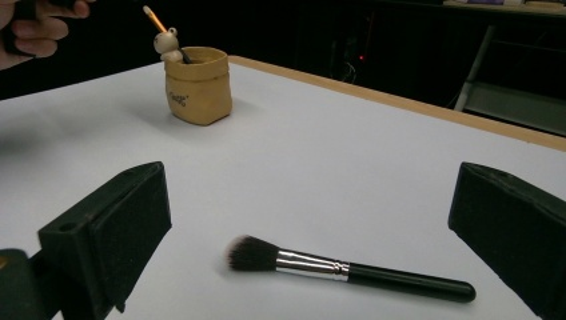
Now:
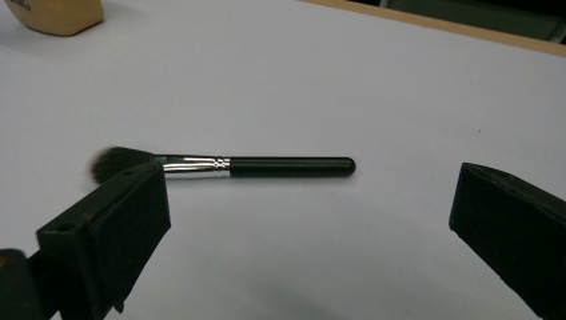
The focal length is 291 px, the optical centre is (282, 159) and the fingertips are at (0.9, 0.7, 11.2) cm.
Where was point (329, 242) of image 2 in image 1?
out of view
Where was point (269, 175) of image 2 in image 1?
[385, 287]
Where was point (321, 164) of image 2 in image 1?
[439, 286]
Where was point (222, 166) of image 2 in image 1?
[341, 270]
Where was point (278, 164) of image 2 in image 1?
[396, 278]
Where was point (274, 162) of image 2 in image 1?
[392, 275]
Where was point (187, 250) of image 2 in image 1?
out of view
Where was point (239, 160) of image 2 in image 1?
[358, 268]
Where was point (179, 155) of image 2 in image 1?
[301, 253]
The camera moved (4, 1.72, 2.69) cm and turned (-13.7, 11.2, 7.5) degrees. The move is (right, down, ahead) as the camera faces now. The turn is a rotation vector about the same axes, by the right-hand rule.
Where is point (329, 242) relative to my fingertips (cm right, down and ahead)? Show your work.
In image 1: out of view, so can't triangulate
Estimated depth ~ 14.9 cm
Right of the camera = (x - centre x) * depth / focal length = (329 - 282) * 14.9 / 291 = 2.4 cm
Down from the camera = (y - centre y) * depth / focal length = (242 - 159) * 14.9 / 291 = 4.2 cm
From the fingertips = (right, down, depth) - fingertips = (2.4, 4.2, 14.9) - (0.9, 0.7, 11.2) = (1.5, 3.5, 3.7) cm
Between the fingers? no
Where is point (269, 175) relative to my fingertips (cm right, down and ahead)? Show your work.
In image 1: (385, 287)
Lens distortion: small
Corrected for the turn = (385, 287) rotated by (13.7, -11.2, -7.5) degrees = (329, 197)
Disparity in x = 329 - 269 = 60 px
Pixels from centre = 329 - 282 = 47 px
Depth = (focal length * move right - pixels from centre * move ahead) / disparity = (291 * 4 - 47 * 2.69) / 60 = (1164 - 126.43) / 60 = 1037.57 / 60 = 17.3 cm
Right of the camera = (x - centre x) * depth / focal length = (269 - 282) * 17.3 / 291 = -0.8 cm
Down from the camera = (y - centre y) * depth / focal length = (175 - 159) * 17.3 / 291 = 1.0 cm
From the fingertips = (right, down, depth) - fingertips = (-0.8, 1.0, 17.3) - (0.9, 0.7, 11.2) = (-1.7, 0.3, 6.1) cm
Between the fingers? no
